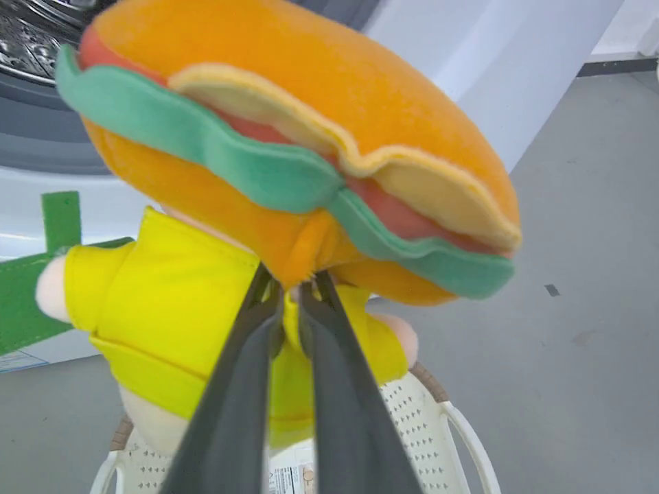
For the spot at x=607, y=320 and the spot at x=552, y=143, whose distance to the camera is larger?
The spot at x=552, y=143.
Determine whether the spot at x=633, y=460 is positioned at a distance of less than 900 millimetres from the camera.
Yes.
400 millimetres — is the spot at x=561, y=207 closer than that to the camera?
No.
